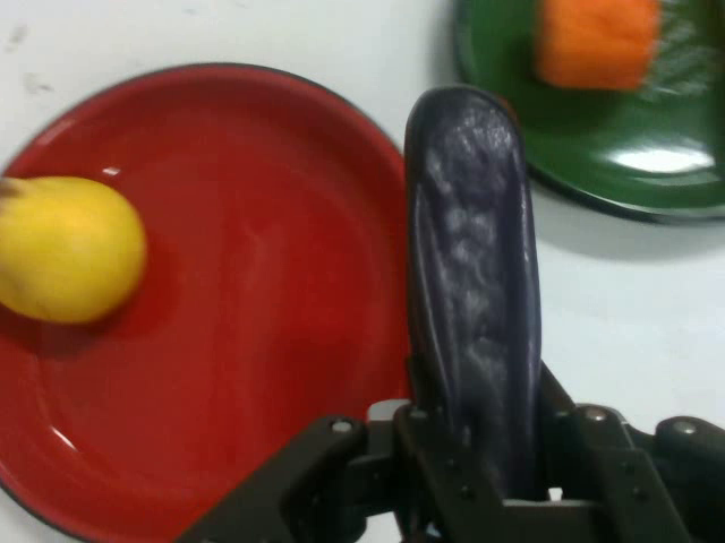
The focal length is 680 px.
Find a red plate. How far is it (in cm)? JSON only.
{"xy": [273, 284], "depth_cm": 35.3}
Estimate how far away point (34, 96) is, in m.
0.39
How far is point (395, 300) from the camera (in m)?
0.35
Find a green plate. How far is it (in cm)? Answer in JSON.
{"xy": [634, 170], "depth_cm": 34.8}
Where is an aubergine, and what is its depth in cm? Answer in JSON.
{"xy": [470, 260], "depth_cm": 16.2}
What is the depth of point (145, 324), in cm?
35.3
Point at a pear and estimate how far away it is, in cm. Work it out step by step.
Location: (68, 250)
Edges: (73, 177), (73, 324)
Apparent size = 324 − 177 = 147 px
True size ≈ 6.8 cm
Depth = focal length × true size ÷ apparent size = 680 × 6.8 ÷ 147 = 31.5 cm
